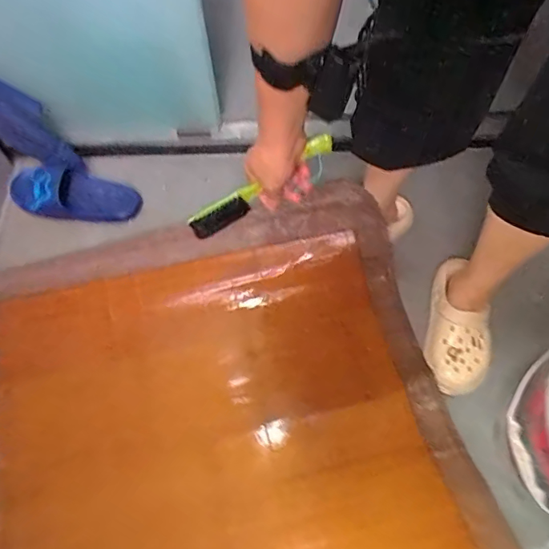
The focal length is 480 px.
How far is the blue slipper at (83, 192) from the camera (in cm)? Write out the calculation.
Opposite edges: (10, 185), (142, 204)
True size across the view: about 29.2 cm
Size in the image = sqrt((142 - 10)^2 + (204 - 185)^2) = 133 px
Depth = focal length * true size / size in the image = 480 * 29.2 / 133 = 105.4 cm
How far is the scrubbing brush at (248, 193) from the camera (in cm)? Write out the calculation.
Opposite edges: (193, 234), (347, 137)
True size across the view: about 23.2 cm
Size in the image = sqrt((347 - 193)^2 + (234 - 137)^2) = 182 px
Depth = focal length * true size / size in the image = 480 * 23.2 / 182 = 61.2 cm
